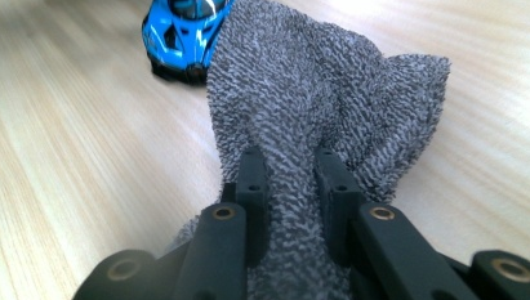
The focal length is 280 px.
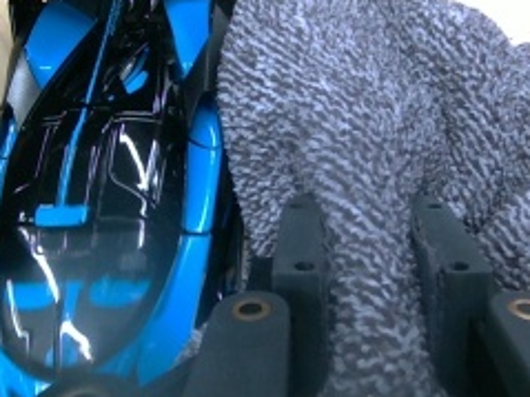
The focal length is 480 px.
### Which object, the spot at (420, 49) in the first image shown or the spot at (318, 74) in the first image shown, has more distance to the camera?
Of the spot at (420, 49) in the first image shown and the spot at (318, 74) in the first image shown, the more distant from the viewpoint is the spot at (420, 49) in the first image shown.

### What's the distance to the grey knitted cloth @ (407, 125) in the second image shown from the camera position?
The camera is separated from the grey knitted cloth @ (407, 125) in the second image shown by 91 mm.

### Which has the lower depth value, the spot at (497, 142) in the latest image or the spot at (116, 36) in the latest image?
For the spot at (497, 142) in the latest image versus the spot at (116, 36) in the latest image, closer to the camera is the spot at (497, 142) in the latest image.

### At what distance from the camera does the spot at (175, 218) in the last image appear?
As far as I can tell, the spot at (175, 218) in the last image is 115 mm from the camera.

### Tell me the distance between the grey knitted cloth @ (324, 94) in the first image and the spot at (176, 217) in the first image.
From the grey knitted cloth @ (324, 94) in the first image to the spot at (176, 217) in the first image it is 89 mm.

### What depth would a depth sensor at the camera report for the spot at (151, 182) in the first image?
The spot at (151, 182) in the first image lies at roughly 144 mm from the camera.

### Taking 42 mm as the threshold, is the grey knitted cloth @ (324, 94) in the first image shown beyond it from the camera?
yep

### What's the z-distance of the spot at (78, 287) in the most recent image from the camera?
Relative to the camera, the spot at (78, 287) in the most recent image sits at a depth of 110 mm.

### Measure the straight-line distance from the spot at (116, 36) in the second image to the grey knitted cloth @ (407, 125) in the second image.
The direct distance between the spot at (116, 36) in the second image and the grey knitted cloth @ (407, 125) in the second image works out to 89 mm.

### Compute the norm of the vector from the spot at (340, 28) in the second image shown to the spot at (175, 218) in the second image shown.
The distance separating the spot at (340, 28) in the second image shown and the spot at (175, 218) in the second image shown is roughly 56 mm.

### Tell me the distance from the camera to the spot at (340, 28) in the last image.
The depth of the spot at (340, 28) in the last image is 100 mm.

